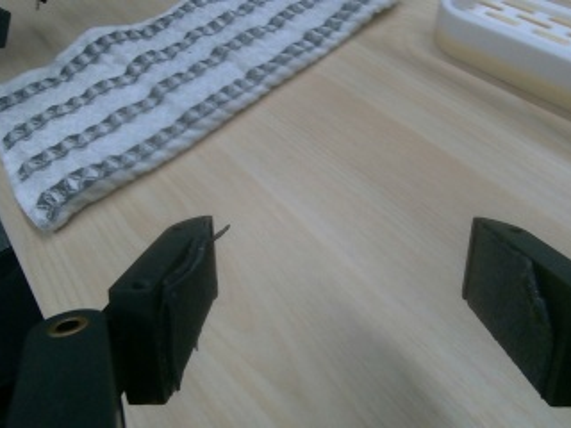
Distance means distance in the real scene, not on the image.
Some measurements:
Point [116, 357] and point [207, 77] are 205 mm apart.
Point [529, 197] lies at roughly 169 mm from the camera.
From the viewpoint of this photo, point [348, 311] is 151 mm away.
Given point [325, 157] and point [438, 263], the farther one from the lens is point [325, 157].
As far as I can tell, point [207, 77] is 239 mm from the camera.
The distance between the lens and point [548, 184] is 172 mm.
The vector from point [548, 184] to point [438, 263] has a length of 69 mm.
